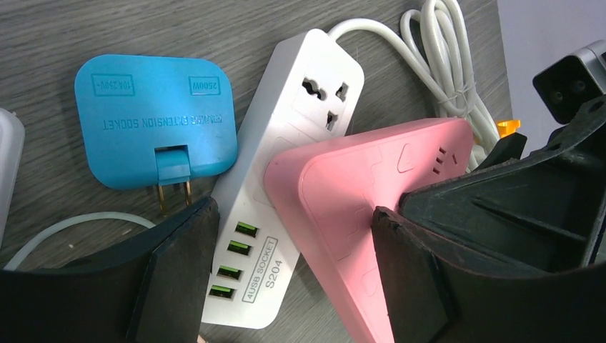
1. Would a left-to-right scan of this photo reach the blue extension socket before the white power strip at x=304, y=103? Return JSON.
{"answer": "yes"}
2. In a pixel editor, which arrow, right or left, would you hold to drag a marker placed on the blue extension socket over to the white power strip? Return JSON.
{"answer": "right"}
